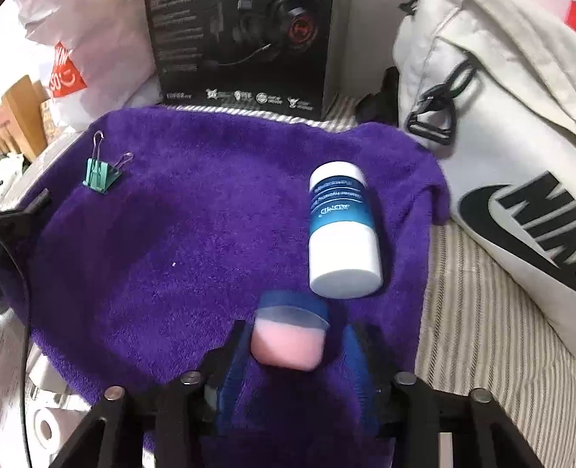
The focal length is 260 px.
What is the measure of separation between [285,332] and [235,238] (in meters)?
0.073

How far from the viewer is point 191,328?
0.129 meters

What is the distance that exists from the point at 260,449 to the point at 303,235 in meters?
0.124

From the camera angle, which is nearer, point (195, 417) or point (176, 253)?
point (195, 417)

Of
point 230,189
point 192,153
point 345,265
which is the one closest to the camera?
point 345,265

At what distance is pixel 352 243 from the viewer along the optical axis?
0.394 feet

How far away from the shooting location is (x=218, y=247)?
0.159m

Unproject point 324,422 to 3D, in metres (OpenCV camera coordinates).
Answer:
(0.016, 0.088, 0.100)

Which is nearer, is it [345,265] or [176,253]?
[345,265]

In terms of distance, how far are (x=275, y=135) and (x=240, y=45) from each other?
12.3 centimetres

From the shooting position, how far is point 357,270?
0.114m

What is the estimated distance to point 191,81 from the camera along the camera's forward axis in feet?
0.848

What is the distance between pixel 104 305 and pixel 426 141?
0.772ft

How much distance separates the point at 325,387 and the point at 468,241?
0.502ft

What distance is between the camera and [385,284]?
0.135 m

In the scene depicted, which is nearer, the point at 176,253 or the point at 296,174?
the point at 176,253

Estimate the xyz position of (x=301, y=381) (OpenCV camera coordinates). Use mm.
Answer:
(6, 71, 113)

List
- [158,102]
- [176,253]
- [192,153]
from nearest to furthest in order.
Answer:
1. [176,253]
2. [192,153]
3. [158,102]

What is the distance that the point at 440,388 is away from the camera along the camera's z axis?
0.109 m

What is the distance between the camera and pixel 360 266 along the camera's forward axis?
11.4 cm

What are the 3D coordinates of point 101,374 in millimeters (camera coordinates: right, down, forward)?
(-109, 76, 108)

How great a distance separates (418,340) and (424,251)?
4.7 cm

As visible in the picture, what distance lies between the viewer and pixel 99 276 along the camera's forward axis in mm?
147
